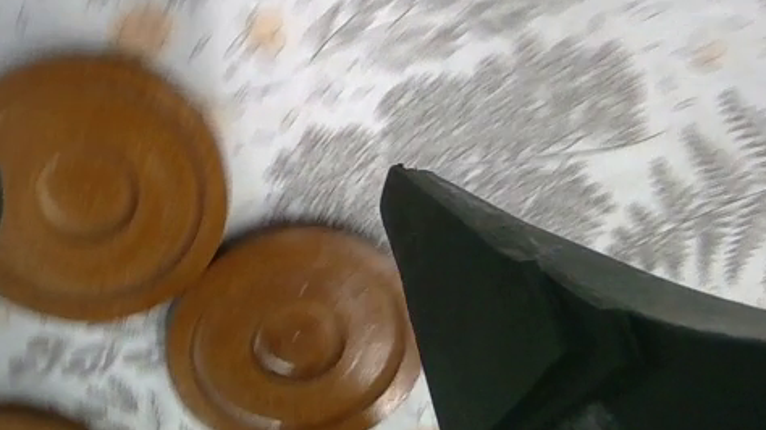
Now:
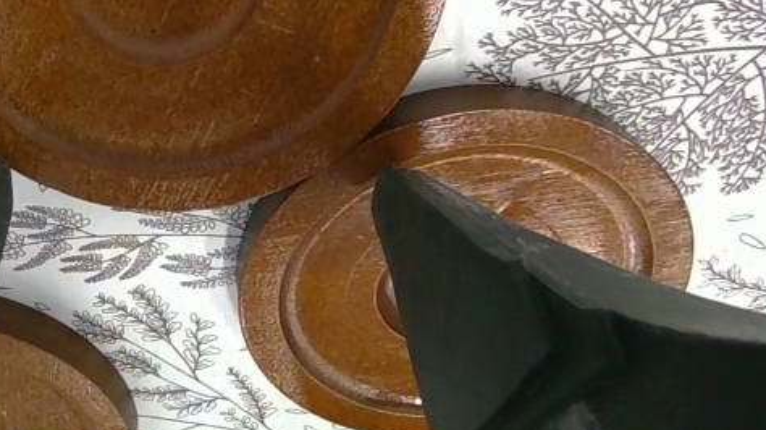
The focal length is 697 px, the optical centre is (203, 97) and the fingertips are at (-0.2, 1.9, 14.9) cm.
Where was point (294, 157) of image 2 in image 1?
[179, 274]
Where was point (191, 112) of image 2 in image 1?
[114, 265]
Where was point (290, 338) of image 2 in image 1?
[206, 392]
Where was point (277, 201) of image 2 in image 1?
[175, 306]
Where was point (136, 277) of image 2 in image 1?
[108, 369]
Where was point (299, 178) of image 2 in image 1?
[186, 286]
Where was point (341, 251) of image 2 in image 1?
[224, 328]
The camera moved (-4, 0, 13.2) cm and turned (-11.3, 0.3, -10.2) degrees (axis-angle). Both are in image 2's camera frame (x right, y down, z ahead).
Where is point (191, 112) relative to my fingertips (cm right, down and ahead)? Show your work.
Match in image 1: (114, 265)
Lens distortion: small
Corrected for the turn = (114, 265) rotated by (11.3, -0.3, 10.2) degrees = (97, 107)
Parallax in x = 97 - 191 = -94 px
Pixels from centre = 97 - 203 = -106 px
Depth = (focal length * move right - pixels from centre * move ahead) / parallax = (697 * (-4) - (-106) * 13.2) / (-94) = (-2788 - (-1399.2)) / (-94) = -1388.8 / (-94) = 14.8 cm
Right of the camera = (x - centre x) * depth / focal length = (191 - 203) * 14.8 / 697 = -0.3 cm
Down from the camera = (y - centre y) * depth / focal length = (112 - 97) * 14.8 / 697 = 0.3 cm
From the fingertips = (right, down, depth) - fingertips = (-0.3, 0.3, 14.8) - (-0.2, 1.9, 14.9) = (-0.1, -1.6, -0.1) cm
Would closing now pinch that exact spot? maybe
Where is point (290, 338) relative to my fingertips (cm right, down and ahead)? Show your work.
Match in image 1: (206, 392)
Lens distortion: small
Corrected for the turn = (206, 392) rotated by (11.3, -0.3, 10.2) degrees = (165, 237)
Parallax in x = 165 - 290 = -125 px
Pixels from centre = 165 - 203 = -38 px
Depth = (focal length * move right - pixels from centre * move ahead) / parallax = (697 * (-4) - (-38) * 13.2) / (-125) = (-2788 - (-501.6)) / (-125) = -2286.4 / (-125) = 18.3 cm
Right of the camera = (x - centre x) * depth / focal length = (290 - 203) * 18.3 / 697 = 2.3 cm
Down from the camera = (y - centre y) * depth / focal length = (338 - 97) * 18.3 / 697 = 6.3 cm
From the fingertips = (right, down, depth) - fingertips = (2.3, 6.3, 18.3) - (-0.2, 1.9, 14.9) = (2.5, 4.4, 3.4) cm
Would closing now pinch that exact spot? no
